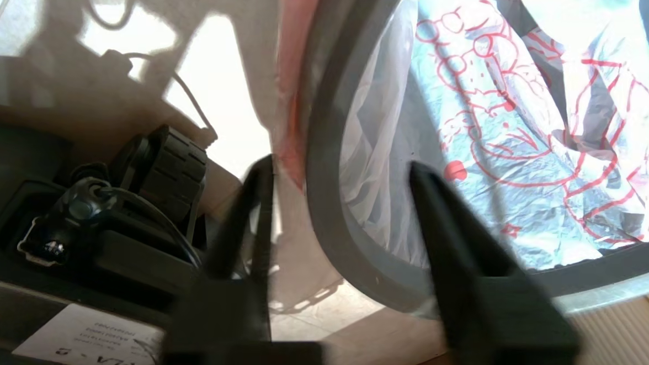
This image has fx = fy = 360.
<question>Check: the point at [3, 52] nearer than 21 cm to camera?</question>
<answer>no</answer>
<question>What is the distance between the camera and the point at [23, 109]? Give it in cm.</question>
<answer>38.4 cm from the camera.</answer>
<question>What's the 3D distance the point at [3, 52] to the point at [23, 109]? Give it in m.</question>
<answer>Looks like 0.064 m.</answer>
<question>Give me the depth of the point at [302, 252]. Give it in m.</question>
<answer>Its depth is about 0.639 m.</answer>
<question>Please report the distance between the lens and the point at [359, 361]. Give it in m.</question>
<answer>It's about 0.961 m away.</answer>
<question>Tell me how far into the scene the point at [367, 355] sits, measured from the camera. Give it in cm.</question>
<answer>It's about 94.4 cm away.</answer>
